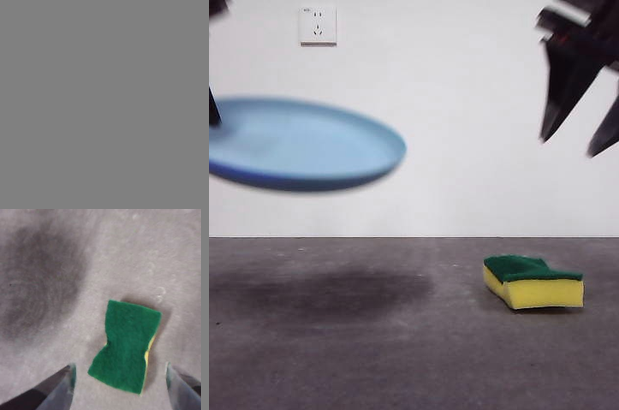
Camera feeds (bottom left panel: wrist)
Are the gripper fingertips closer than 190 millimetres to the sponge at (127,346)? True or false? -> True
